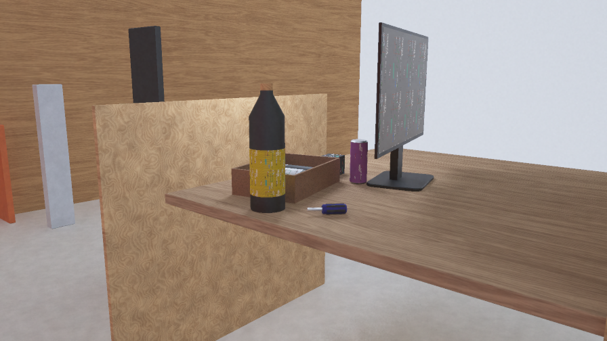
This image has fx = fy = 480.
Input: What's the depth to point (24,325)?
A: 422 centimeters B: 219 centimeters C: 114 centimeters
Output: B
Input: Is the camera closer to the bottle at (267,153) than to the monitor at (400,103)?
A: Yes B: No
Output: A
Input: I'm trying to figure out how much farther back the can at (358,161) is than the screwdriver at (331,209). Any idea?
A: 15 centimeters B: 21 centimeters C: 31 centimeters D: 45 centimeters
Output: C
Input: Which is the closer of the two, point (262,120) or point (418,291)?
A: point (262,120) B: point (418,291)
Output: A
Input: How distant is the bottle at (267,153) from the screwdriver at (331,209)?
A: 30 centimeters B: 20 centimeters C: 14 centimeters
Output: B
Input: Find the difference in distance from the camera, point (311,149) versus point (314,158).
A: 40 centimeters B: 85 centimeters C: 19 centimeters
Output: B
